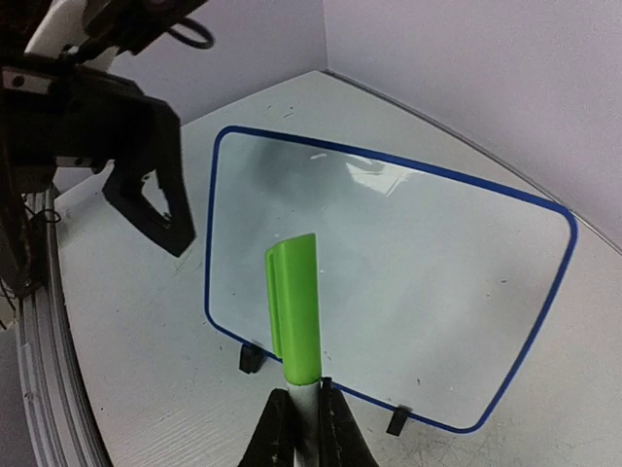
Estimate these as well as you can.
the spot at pixel (453, 36) vs the spot at pixel (239, 92) nearer = the spot at pixel (453, 36)
the spot at pixel (274, 248) distance from viewpoint = 8.8 cm
the spot at pixel (140, 415) distance from viewpoint = 30.4 cm
range to the spot at pixel (127, 314) = 39.0 cm
the spot at pixel (102, 204) observed depth = 54.5 cm
depth of the spot at pixel (436, 326) = 23.3 cm
line length the spot at pixel (239, 92) to the spot at pixel (102, 204) = 41.2 cm
